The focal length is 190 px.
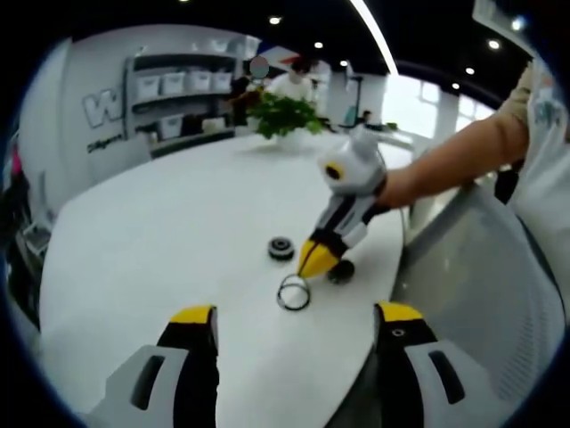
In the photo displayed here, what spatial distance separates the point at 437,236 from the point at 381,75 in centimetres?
552.8

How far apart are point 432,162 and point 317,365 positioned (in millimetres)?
304

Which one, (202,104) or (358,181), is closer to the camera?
(358,181)

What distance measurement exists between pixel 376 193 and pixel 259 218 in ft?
0.81

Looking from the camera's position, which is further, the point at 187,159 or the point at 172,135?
the point at 172,135

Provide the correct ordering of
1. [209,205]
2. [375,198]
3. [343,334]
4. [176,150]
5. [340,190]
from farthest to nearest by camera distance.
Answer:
1. [176,150]
2. [209,205]
3. [340,190]
4. [375,198]
5. [343,334]

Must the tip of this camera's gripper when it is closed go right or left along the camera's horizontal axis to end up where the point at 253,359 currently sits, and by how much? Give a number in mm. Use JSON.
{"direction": "left", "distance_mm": 45}

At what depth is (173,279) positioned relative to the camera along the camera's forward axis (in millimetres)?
240

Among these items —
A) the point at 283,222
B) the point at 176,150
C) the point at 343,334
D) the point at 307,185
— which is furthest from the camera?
the point at 176,150

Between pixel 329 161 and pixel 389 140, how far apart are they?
11.051 feet

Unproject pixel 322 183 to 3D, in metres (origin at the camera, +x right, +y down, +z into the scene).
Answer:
(0.097, -0.113, 0.575)

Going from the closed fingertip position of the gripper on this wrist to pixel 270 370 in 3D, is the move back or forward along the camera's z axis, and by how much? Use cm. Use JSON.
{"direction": "forward", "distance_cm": 3.7}

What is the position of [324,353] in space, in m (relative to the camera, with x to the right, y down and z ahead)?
(0.037, 0.149, 0.172)

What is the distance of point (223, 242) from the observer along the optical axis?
1.051 feet

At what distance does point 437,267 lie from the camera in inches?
9.20

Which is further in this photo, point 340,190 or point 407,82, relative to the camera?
point 407,82

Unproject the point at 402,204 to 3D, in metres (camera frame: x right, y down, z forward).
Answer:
(0.166, -0.023, 0.249)

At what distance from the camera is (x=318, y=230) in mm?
253

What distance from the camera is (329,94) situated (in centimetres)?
437.2

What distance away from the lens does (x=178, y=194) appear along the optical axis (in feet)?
1.56

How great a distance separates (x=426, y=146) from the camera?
371.4 centimetres

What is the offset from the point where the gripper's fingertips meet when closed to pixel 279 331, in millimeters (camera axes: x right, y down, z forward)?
(-18, 72, 79)

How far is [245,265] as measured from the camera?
0.28 meters

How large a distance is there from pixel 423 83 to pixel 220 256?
5687 millimetres

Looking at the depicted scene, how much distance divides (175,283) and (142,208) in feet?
1.05

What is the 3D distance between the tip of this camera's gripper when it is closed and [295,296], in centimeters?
13.2

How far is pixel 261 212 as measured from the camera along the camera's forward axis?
1.348 ft
